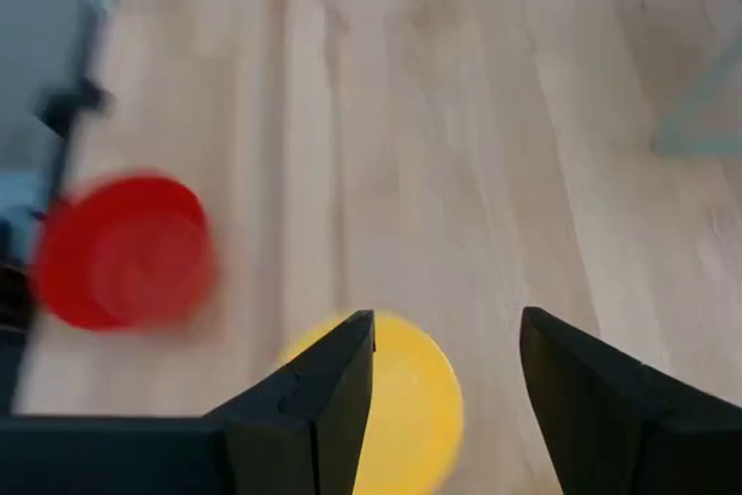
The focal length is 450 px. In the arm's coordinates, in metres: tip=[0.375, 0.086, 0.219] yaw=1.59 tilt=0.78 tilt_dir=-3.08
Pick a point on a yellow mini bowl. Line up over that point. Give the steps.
Yellow mini bowl: at (388, 396)
Going straight down, the gripper lands at: (428, 401)
Error right in the picture ≈ -0.028 m
Error up in the picture ≈ 0.005 m
Picture right, in the arm's axes = (cos(yaw), sin(yaw)) = (cos(1.59), sin(1.59)) = (-0.019, 1.000)
Picture up, in the arm's axes = (-sin(yaw), cos(yaw)) = (-1.000, -0.019)
Move = error right × picture right + error up × picture up = -0.028 × (-0.019, 1.000) + 0.005 × (-1.000, -0.019) = (-0.004, -0.028) m
Target = tip + move = (0.375, 0.086) + (-0.004, -0.028) = (0.371, 0.058) m
Length of the move = √((-0.004)² + (-0.028)²) = 0.028 m
Already lined up (within 0.02 m)? 0.028 ≥ 0.02, so no
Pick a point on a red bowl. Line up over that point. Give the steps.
Red bowl: at (122, 253)
Going straight down, the gripper lands at: (428, 401)
Error right in the picture ≈ -0.238 m
Error up in the picture ≈ 0.110 m
Picture right, in the arm's axes = (cos(yaw), sin(yaw)) = (cos(1.59), sin(1.59)) = (-0.019, 1.000)
Picture up, in the arm's axes = (-sin(yaw), cos(yaw)) = (-1.000, -0.019)
Move = error right × picture right + error up × picture up = -0.238 × (-0.019, 1.000) + 0.110 × (-1.000, -0.019) = (-0.105, -0.240) m
Target = tip + move = (0.375, 0.086) + (-0.105, -0.240) = (0.270, -0.154) m
Length of the move = √((-0.105)² + (-0.240)²) = 0.262 m
Already lined up (within 0.02 m)? 0.262 ≥ 0.02, so no
